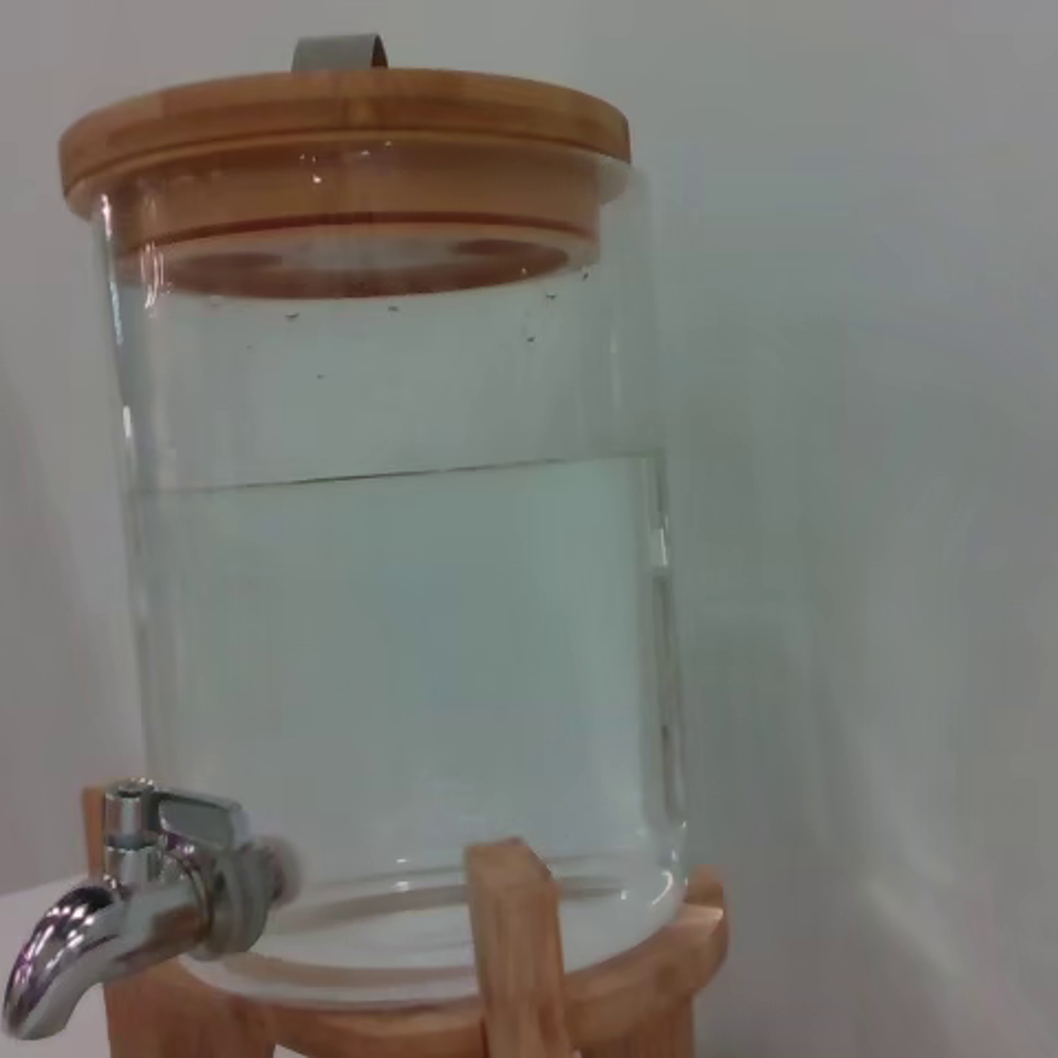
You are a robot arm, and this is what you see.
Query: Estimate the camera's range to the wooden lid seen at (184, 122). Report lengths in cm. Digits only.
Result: 30.4
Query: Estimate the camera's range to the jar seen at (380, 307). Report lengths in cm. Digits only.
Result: 32.1
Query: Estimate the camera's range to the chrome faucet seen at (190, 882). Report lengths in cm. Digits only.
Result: 32.3
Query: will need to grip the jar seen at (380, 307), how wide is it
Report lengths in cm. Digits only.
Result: 14.0
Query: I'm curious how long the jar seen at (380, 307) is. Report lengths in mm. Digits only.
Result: 215
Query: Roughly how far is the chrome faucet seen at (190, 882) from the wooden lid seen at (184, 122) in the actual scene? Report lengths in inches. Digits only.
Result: 7.0
